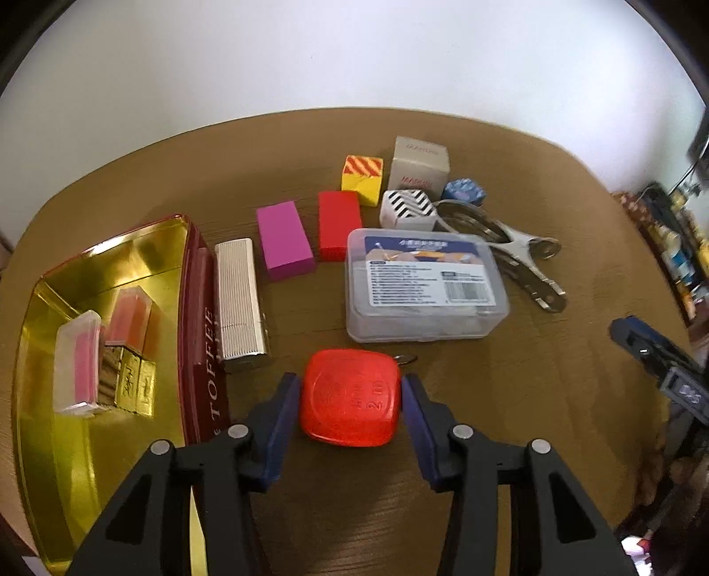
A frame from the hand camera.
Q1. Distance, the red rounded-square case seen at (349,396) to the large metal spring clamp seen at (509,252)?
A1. 6.4 in

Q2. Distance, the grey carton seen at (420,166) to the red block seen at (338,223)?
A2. 3.1 in

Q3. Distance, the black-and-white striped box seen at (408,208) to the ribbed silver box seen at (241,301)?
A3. 5.0 in

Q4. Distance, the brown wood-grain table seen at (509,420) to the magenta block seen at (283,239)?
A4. 7.0 in

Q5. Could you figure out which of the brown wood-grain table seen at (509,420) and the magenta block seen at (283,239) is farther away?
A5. The magenta block

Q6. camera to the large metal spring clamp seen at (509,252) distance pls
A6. 7.3 in

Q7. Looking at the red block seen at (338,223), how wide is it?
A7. 1.2 in

